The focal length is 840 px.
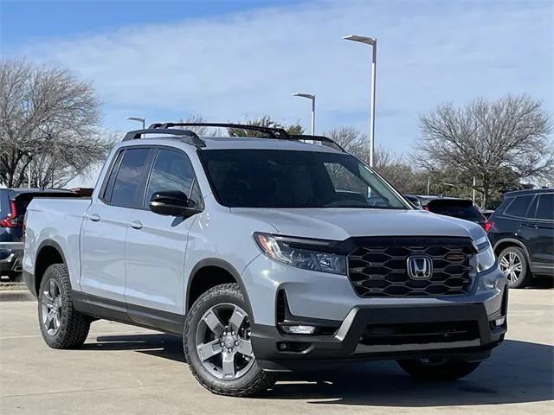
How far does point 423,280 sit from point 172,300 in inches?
78.1

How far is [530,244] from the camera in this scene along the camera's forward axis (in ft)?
48.4

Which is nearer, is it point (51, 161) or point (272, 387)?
point (272, 387)

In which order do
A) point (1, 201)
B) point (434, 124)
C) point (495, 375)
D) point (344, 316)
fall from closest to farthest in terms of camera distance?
1. point (344, 316)
2. point (495, 375)
3. point (1, 201)
4. point (434, 124)

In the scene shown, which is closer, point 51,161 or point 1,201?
point 1,201

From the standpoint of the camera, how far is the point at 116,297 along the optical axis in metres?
7.19

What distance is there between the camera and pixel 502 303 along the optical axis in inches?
241

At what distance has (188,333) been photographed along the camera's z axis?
6156 mm

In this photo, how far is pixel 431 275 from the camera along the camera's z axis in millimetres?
5707

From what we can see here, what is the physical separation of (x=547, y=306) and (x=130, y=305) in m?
7.23

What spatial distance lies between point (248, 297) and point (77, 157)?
38.2m

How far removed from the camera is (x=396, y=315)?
5.49 meters

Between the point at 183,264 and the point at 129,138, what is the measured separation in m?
2.02

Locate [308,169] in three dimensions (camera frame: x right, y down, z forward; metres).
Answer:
(0.27, -0.32, 7.07)

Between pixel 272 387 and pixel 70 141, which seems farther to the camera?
pixel 70 141

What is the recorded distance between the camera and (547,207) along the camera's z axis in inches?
580

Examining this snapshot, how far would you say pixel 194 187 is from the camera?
662cm

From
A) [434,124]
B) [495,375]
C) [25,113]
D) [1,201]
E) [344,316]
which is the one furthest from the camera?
[434,124]

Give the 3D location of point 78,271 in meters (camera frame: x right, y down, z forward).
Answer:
(-1.84, 0.59, 7.78)

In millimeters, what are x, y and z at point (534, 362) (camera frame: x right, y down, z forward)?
(2369, 1429, 7711)

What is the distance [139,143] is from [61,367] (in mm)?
2090

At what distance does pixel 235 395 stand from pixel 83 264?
2453 mm

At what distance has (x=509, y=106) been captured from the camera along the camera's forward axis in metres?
48.5
